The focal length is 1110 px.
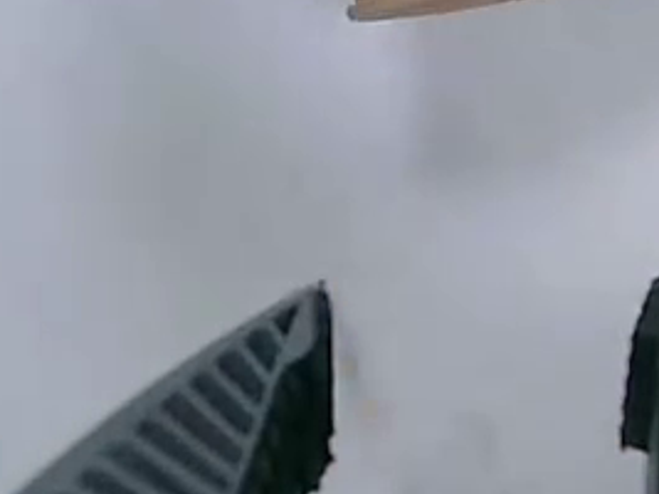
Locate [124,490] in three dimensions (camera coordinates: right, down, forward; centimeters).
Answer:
(-1.8, 2.1, 10.0)

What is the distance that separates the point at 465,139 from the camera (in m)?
0.273

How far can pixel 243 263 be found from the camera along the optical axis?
32.9 centimetres

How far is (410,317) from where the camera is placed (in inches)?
11.82

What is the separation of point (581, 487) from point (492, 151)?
8.9 centimetres

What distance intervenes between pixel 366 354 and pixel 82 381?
122 mm

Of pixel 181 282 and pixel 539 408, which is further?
pixel 181 282

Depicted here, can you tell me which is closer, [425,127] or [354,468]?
[425,127]

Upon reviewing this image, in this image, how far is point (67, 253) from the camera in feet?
1.223

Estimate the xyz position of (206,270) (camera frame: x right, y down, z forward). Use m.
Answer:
(-0.037, 0.007, 0.339)

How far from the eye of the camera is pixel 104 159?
13.71 inches

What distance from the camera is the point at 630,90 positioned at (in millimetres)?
244

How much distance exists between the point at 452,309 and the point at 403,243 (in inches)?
0.85

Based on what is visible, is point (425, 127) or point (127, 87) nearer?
point (425, 127)

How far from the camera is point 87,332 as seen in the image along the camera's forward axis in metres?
0.380

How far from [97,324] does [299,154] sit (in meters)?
0.110

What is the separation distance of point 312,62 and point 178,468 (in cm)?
20.0

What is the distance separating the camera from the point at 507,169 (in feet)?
0.882

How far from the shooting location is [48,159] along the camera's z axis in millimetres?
363

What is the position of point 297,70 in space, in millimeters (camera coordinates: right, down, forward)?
(-9, -47, 296)

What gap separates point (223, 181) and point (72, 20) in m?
0.069
